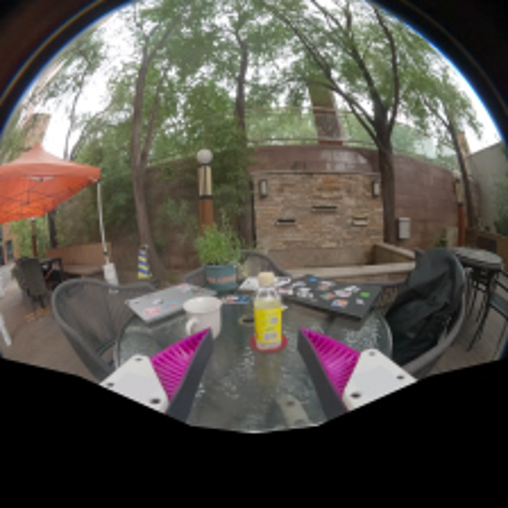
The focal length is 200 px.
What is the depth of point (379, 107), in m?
2.294
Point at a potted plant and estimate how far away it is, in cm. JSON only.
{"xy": [218, 248], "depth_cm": 77.6}
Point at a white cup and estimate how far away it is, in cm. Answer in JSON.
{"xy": [202, 314], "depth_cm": 42.8}
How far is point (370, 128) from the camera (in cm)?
265.7
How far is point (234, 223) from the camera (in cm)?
313.8
